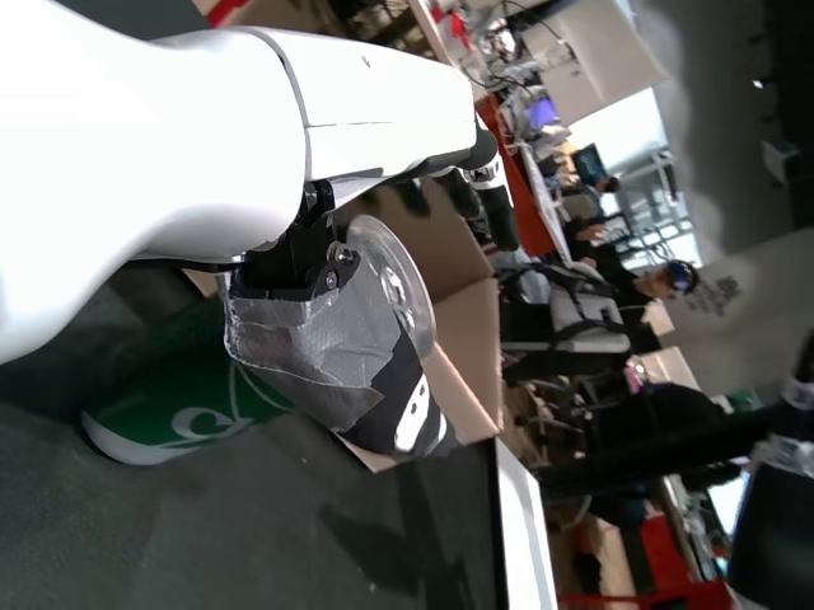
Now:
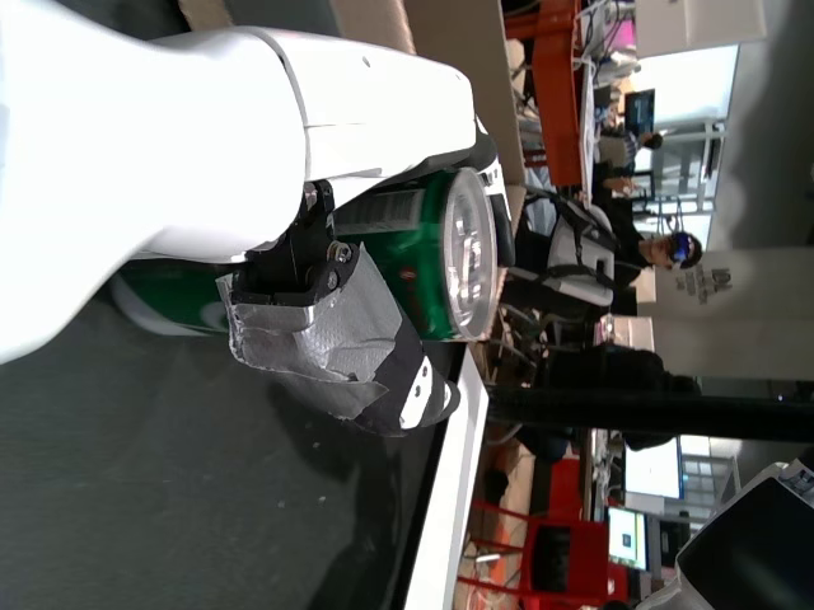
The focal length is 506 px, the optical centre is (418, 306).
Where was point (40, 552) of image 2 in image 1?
out of view
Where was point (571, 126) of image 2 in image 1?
[527, 202]
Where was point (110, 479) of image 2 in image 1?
out of view
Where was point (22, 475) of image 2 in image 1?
out of view
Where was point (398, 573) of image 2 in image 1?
out of view
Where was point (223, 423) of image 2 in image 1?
[276, 592]
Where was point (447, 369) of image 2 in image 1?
[483, 469]
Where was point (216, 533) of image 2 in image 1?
out of view
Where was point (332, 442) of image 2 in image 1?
[389, 579]
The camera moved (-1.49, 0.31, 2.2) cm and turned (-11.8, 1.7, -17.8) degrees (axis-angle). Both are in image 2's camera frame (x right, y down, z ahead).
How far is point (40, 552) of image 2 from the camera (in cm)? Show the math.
Same point in image 1: out of view, so can't triangulate
Depth ≈ 16.5 cm
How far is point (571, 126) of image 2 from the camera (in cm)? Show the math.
Same point in image 1: (527, 202)
Lens distortion: small
Corrected for the turn = (527, 202) rotated by (11.8, -1.7, 17.8) degrees = (562, 129)
Parallax in x = 562 - 571 = -9 px, too small to triangulate
Depth ≈ 122.8 cm
